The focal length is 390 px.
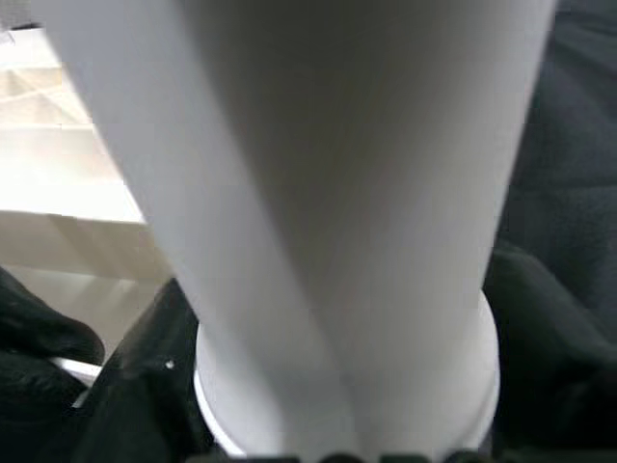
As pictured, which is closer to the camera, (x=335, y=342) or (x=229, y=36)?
(x=229, y=36)

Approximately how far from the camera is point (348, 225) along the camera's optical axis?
0.049 meters

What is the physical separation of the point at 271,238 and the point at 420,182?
0.79 inches

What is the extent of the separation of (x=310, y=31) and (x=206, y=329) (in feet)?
0.150

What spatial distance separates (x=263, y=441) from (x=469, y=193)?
0.047 metres

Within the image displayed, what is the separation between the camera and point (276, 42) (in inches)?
1.52

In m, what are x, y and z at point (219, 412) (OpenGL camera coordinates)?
(-0.014, -0.029, -0.060)

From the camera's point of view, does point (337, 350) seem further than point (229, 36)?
Yes

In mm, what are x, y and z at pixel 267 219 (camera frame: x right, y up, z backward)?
(-5, 1, -50)

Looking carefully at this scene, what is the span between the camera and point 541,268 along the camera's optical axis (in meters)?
0.068

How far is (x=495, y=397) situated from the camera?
0.197 feet

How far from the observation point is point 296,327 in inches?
2.30

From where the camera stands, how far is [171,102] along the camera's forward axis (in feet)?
0.149

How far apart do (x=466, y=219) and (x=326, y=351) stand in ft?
0.093

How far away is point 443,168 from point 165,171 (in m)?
0.036

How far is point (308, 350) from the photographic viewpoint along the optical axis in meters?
0.060

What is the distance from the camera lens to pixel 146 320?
0.064 metres

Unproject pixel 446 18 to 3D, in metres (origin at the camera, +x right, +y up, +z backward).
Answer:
(0.014, 0.020, -0.038)

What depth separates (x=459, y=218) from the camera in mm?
53

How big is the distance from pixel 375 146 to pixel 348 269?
0.056ft
